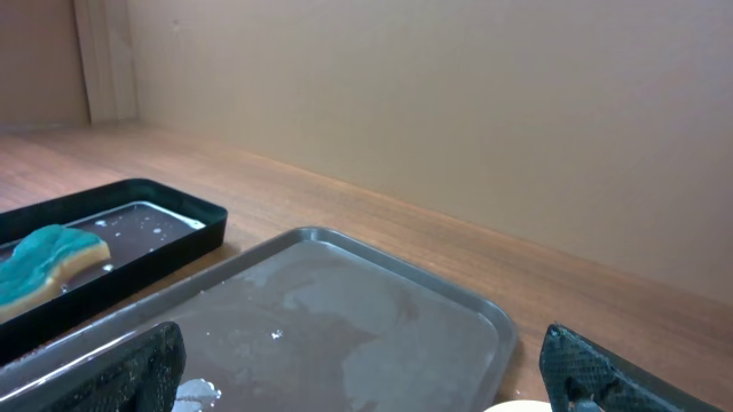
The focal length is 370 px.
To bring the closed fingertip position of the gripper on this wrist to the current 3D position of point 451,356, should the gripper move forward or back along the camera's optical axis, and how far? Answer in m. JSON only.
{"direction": "forward", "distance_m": 0.252}

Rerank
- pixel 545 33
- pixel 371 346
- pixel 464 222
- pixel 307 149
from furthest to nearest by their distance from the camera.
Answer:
pixel 307 149 > pixel 464 222 > pixel 545 33 > pixel 371 346

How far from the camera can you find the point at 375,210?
62.2cm

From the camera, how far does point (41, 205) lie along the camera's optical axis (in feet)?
1.409

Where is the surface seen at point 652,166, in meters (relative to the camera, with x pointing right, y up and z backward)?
(0.385, 0.051, -0.490)

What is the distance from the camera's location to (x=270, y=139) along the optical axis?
2.589ft

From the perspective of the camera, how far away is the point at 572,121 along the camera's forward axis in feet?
1.695

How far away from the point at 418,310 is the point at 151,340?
348 millimetres

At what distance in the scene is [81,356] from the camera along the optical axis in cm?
29.8

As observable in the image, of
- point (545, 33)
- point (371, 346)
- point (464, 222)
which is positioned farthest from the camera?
point (464, 222)

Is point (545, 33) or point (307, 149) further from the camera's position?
point (307, 149)

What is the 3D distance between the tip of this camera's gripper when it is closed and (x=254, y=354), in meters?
0.263

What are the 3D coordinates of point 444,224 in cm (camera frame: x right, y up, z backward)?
(13.3, -3.3, -60.5)

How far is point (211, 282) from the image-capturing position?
15.61 inches

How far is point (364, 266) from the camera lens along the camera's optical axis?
464 millimetres

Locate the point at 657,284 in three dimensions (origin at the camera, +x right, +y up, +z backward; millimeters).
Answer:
(414, -112, -517)

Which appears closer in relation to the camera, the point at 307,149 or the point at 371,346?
the point at 371,346

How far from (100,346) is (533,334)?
0.408 m

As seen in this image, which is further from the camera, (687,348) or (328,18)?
(328,18)

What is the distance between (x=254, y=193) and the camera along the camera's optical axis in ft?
2.055

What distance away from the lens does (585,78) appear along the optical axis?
493mm

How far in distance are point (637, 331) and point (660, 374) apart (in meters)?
0.065

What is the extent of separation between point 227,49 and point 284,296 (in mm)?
593

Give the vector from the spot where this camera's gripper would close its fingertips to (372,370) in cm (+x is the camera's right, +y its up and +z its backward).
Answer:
(0.9, -10.9, -22.6)

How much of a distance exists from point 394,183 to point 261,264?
320mm

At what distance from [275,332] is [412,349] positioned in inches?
5.12

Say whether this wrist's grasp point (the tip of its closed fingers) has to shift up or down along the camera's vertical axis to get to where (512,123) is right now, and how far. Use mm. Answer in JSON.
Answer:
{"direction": "up", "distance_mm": 157}
